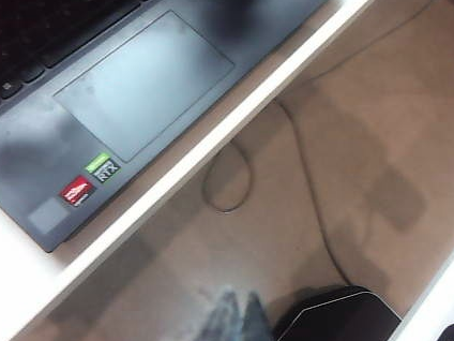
Would you say the laptop near (99, 14) is less than 0.2 metres from the gripper's fingertips? nope
Is the gripper to the left of the touchpad in the image? nope
Compute the distance along the gripper's forward axis from the finger tips to the touchpad. 0.275 metres
